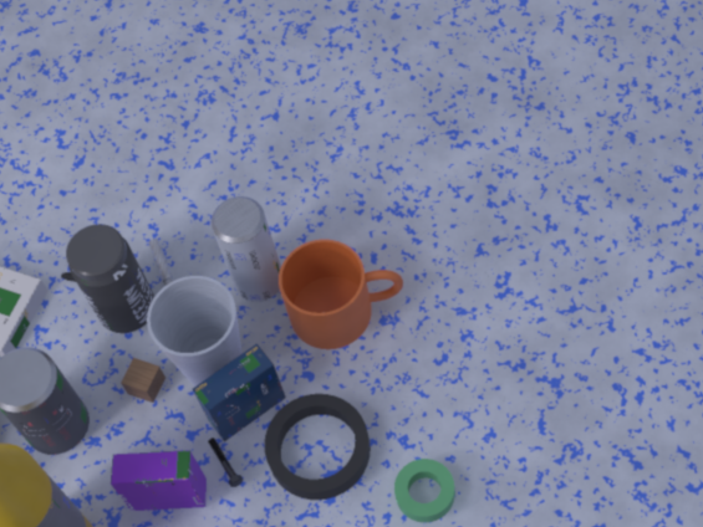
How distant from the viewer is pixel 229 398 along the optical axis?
1.299 m

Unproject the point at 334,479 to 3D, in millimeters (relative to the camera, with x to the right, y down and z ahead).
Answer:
(-17, 207, 1308)

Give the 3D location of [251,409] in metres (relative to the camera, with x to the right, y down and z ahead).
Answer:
(-0.098, 0.144, 1.348)

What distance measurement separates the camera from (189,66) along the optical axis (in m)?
1.592

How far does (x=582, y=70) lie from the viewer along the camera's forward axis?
1534 mm

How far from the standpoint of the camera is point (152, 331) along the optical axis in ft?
4.274

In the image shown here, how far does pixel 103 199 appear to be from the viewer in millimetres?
1516

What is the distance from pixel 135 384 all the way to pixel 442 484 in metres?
0.325

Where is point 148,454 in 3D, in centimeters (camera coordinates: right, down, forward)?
(-18.9, 17.8, 127.8)

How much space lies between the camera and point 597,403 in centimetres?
134.2

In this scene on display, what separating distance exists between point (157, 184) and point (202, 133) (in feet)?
0.263

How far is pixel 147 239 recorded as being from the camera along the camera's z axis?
1.485 meters

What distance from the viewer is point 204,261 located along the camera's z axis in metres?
1.465

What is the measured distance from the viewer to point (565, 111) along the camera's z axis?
59.45 inches

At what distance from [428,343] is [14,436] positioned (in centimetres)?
43.0
